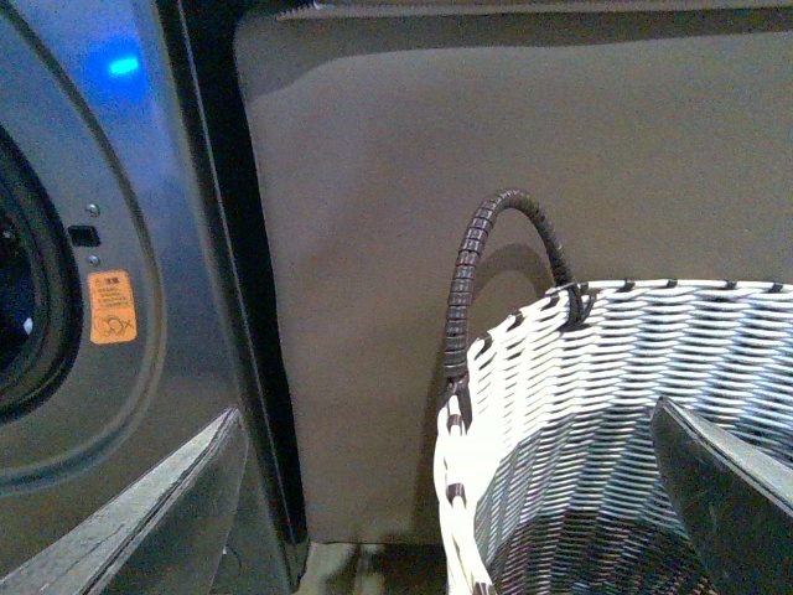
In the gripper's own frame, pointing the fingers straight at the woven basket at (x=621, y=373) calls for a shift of 142 mm to the right and 137 mm down.
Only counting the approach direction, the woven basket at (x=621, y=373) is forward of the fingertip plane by 187 mm.
